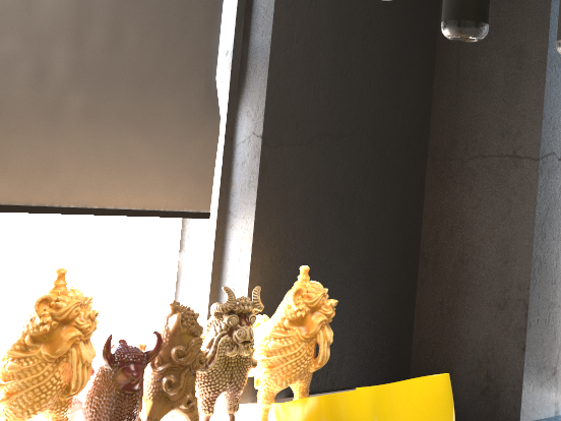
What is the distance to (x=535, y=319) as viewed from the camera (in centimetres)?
424

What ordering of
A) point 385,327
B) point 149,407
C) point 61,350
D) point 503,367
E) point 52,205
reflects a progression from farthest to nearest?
point 385,327 → point 503,367 → point 52,205 → point 149,407 → point 61,350

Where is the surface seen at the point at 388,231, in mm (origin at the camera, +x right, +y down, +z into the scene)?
(544, 102, 4552)

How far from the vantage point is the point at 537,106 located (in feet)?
13.7

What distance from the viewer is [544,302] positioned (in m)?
4.28

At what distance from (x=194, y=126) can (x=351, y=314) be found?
122 cm

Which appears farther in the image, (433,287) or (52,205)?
(433,287)

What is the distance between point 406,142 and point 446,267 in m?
0.66

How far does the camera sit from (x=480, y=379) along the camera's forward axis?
4.41 meters

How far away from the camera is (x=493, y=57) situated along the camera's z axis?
172 inches

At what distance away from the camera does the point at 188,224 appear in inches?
170

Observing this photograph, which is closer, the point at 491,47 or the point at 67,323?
the point at 67,323

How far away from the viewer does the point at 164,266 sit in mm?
4355

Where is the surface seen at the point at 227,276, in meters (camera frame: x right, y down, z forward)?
(-0.24, 0.29, 4.14)

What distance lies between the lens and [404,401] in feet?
10.5

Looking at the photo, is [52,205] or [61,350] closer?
[61,350]

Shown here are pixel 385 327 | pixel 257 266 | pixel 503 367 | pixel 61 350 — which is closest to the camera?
pixel 61 350

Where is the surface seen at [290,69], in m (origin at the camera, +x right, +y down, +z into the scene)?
(0.04, -0.64, 4.04)

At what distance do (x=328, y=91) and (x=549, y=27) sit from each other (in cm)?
107

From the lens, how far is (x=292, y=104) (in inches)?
160

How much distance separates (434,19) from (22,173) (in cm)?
228

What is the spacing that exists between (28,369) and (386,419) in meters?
1.18

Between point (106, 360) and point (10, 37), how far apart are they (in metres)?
1.29
